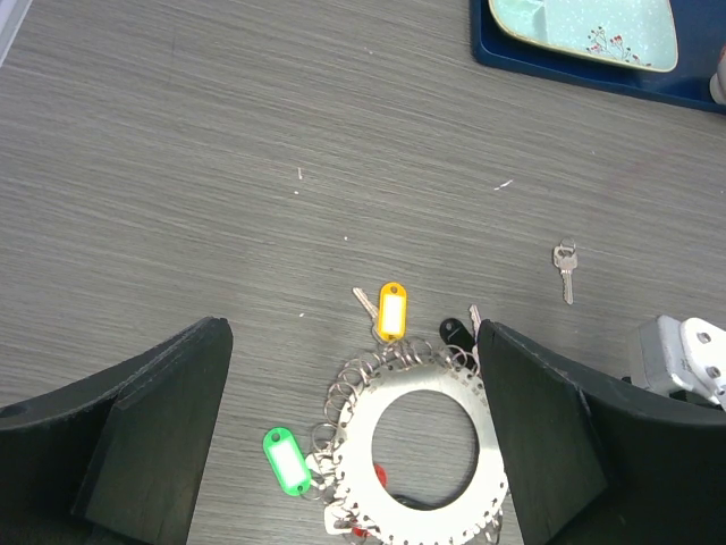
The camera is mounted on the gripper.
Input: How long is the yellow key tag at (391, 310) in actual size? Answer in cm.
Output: Approx. 4.8 centimetres.
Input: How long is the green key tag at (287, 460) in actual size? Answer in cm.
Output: Approx. 5.0 centimetres.
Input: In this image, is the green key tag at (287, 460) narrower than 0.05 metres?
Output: Yes.
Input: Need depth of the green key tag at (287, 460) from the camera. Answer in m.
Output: Approx. 0.311 metres.
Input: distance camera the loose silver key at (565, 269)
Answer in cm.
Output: Approx. 39.9 centimetres.
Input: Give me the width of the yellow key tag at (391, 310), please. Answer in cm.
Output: Approx. 2.4 centimetres.
